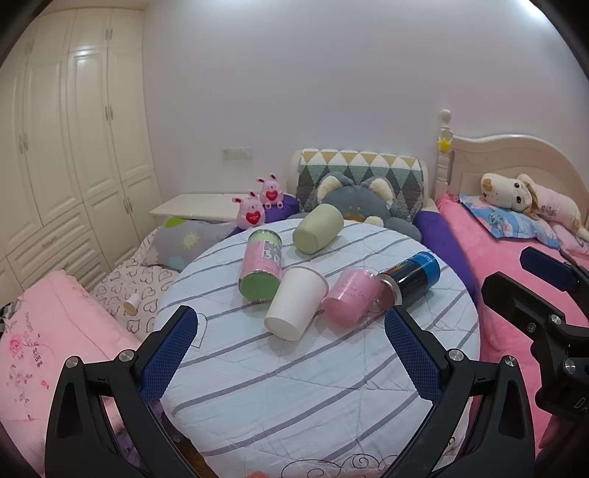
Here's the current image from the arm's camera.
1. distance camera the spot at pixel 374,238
0.49 m.
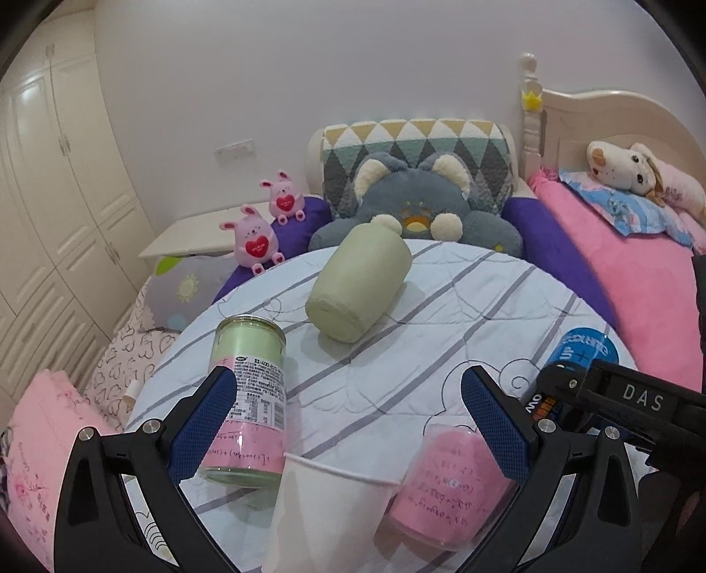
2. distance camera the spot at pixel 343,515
0.10 m.
